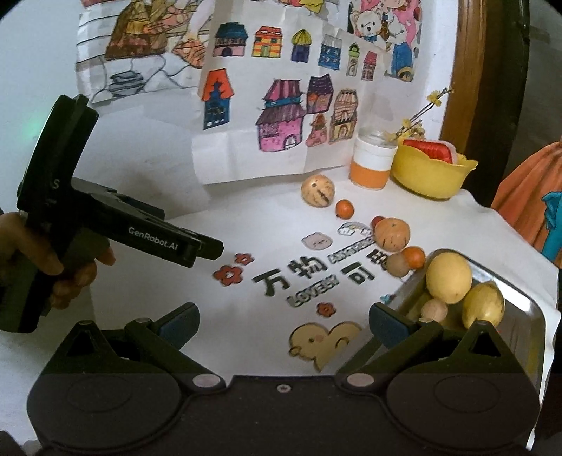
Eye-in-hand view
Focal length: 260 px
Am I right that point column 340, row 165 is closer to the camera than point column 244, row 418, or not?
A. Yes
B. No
B. No

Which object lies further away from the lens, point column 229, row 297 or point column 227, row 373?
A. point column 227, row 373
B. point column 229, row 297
B. point column 229, row 297

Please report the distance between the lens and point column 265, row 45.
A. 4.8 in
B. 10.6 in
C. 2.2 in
B. 10.6 in

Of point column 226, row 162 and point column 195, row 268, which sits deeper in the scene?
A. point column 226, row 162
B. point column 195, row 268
A. point column 226, row 162

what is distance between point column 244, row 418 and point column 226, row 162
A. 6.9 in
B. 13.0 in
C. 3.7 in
B. 13.0 in

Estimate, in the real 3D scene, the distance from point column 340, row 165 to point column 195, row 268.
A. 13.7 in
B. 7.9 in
A. 13.7 in

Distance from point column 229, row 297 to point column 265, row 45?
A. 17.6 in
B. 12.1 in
B. 12.1 in

